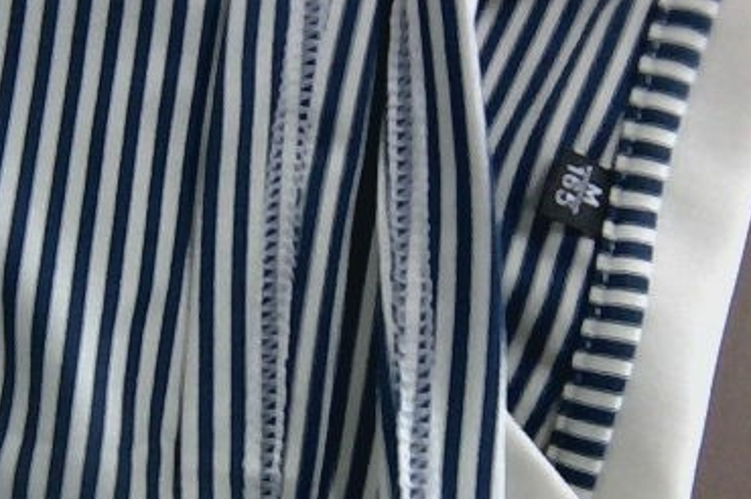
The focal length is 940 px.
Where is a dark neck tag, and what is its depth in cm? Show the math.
Pixel: (575, 193)
Opposite edges: (566, 224), (591, 160)
Span in pixels = √((591 − 566)² + (224 − 160)²) = 69 px
Actual span ≈ 1.4 cm
Depth = focal length × actual span ÷ span in pixels = 940 × 1.4 ÷ 69 = 19.1 cm
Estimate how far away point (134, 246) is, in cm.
18.9
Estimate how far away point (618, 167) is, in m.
0.189
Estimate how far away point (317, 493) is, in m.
0.182
